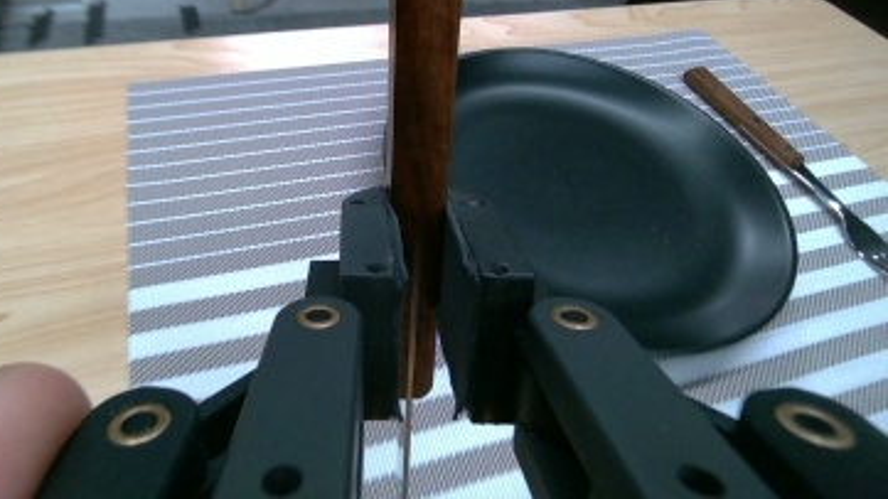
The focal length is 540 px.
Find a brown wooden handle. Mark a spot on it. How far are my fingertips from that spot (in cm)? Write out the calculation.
Where the fingertips would meet: pixel (412, 239), depth ≈ 11.4 cm
Brown wooden handle: pixel (712, 89), depth ≈ 36.8 cm
Forward = object depth - fingertip depth = 36.8 - 11.4 = 25.4 cm
Right of the fingertips ≈ 23.0 cm
Down from the fingertips ≈ -8.7 cm
Distance = sqrt(forward^2 + right^2 + down^2) = sqrt(25.4^2 + 23.0^2 + (-8.7)^2) = 35.4 cm
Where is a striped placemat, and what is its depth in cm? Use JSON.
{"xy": [257, 143], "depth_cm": 30.5}
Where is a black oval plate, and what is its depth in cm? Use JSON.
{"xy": [640, 205], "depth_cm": 29.0}
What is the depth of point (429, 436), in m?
0.208
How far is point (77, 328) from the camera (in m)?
0.224
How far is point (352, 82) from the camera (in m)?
0.351
